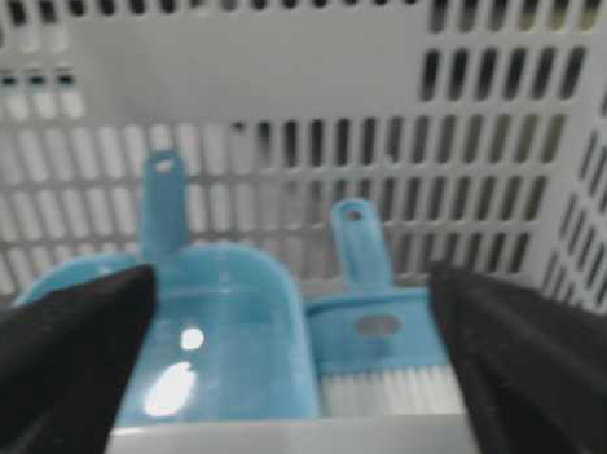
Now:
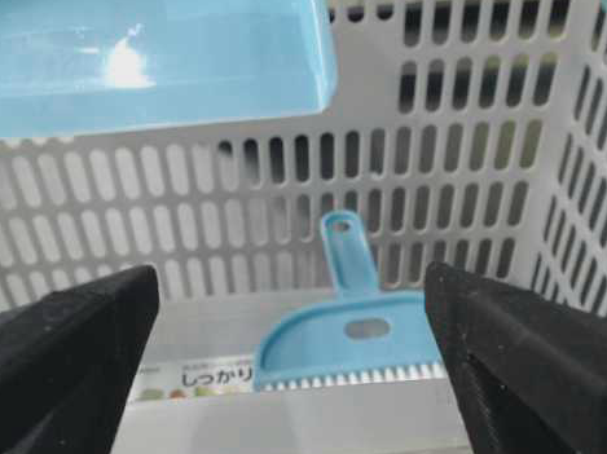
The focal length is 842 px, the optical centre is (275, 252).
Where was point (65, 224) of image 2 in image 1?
[71, 200]
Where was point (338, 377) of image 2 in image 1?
[347, 375]
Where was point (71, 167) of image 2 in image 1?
[80, 143]
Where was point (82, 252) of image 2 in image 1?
[87, 230]
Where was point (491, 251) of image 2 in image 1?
[505, 246]
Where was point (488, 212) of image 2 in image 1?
[505, 206]
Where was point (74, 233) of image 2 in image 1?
[80, 210]
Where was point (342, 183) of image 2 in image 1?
[357, 170]
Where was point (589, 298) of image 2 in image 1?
[606, 299]
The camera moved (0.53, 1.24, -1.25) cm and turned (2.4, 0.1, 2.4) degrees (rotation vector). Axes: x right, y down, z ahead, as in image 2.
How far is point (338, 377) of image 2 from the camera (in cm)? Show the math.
Same point in image 1: (347, 375)
Lens distortion: small
Without the rotation = (347, 375) rotated by (-2.4, -0.1, -2.4) degrees = (352, 408)
Shift in y = 408 − 377 = 31 px
Pixels from centre = 408 − 252 = 156 px
Depth = (focal length × move down − pixels from centre × move ahead) / shift = (842 × 1.24 − 156 × (-1.25)) / 31 = (1044.08 − (-195)) / 31 = 1239.08 / 31 = 40.0 cm
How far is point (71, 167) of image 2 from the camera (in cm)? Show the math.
Same point in image 1: (80, 143)
Lens distortion: small
Without the rotation = (80, 143) rotated by (-2.4, -0.1, -2.4) degrees = (76, 187)
Shift in y = 187 − 167 = 20 px
Pixels from centre = 187 − 252 = -65 px
Depth = (focal length × move down − pixels from centre × move ahead) / shift = (842 × 1.24 − (-65) × (-1.25)) / 20 = (1044.08 − 81.25) / 20 = 962.83 / 20 = 48.1 cm
